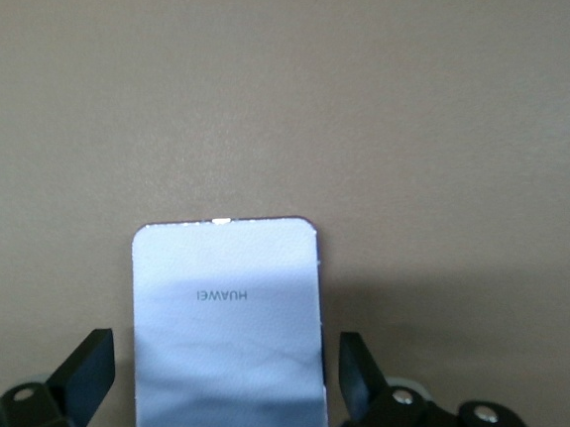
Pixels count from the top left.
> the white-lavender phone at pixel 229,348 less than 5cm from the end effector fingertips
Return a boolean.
true
